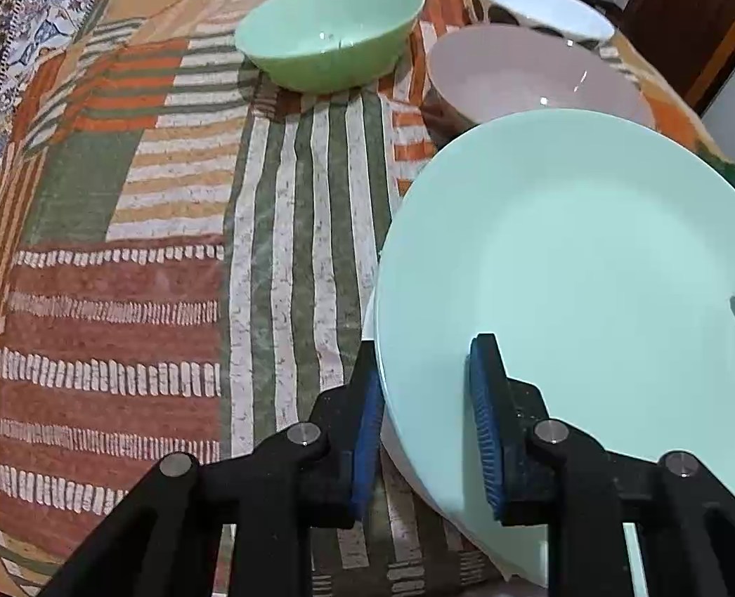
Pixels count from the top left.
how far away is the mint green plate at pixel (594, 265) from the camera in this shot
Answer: about 13.4 cm
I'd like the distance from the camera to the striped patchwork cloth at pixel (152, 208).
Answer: about 24.7 cm
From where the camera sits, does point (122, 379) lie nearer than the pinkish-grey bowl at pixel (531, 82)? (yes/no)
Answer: yes
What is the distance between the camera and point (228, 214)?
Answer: about 24.5 cm
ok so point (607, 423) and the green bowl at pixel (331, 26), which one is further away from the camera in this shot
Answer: the green bowl at pixel (331, 26)
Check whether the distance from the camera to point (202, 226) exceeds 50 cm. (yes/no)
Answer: no
